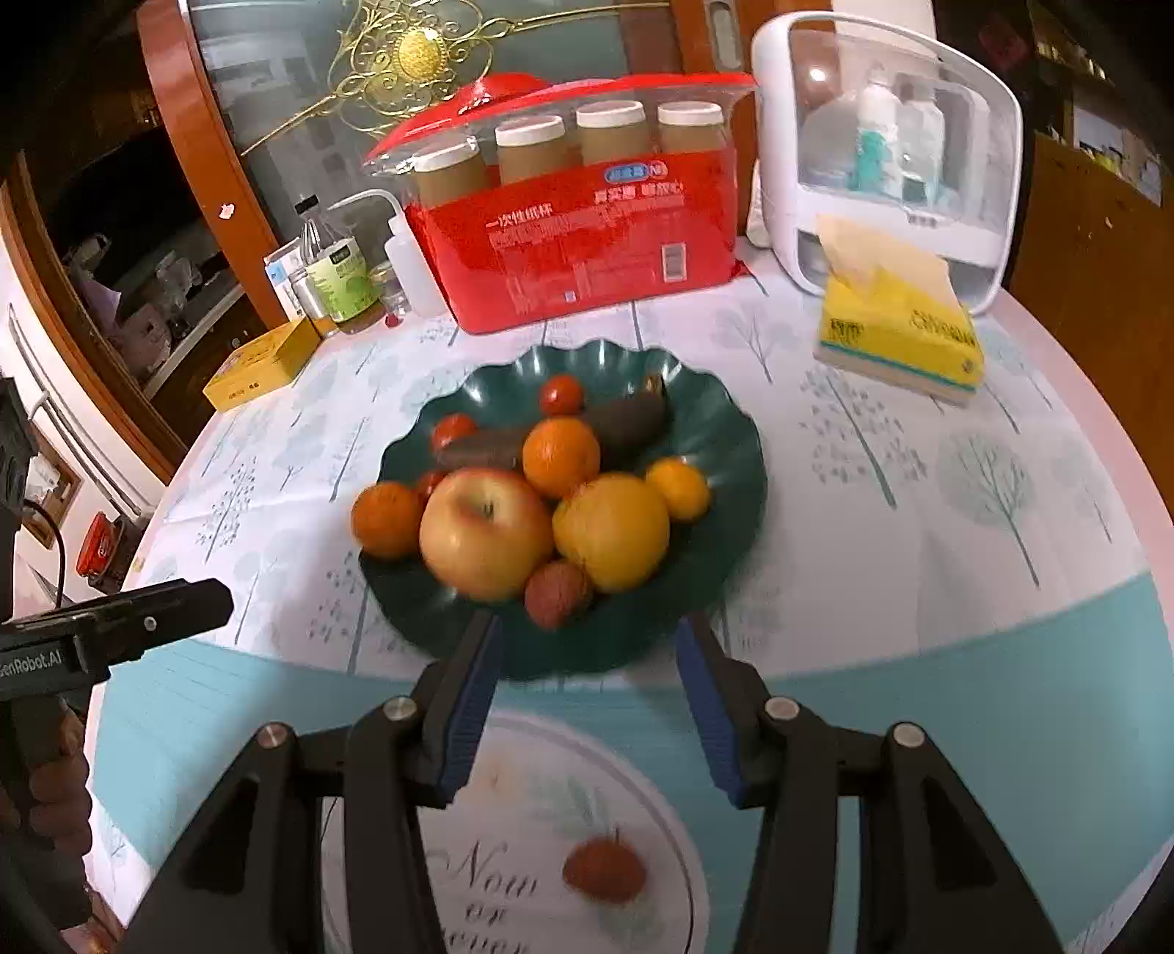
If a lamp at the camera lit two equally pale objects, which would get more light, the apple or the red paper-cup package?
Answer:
the apple
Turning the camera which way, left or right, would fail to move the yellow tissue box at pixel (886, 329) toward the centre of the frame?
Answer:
left
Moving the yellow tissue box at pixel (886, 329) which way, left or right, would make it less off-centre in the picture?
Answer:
left
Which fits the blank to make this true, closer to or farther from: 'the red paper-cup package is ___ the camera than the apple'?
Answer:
farther from
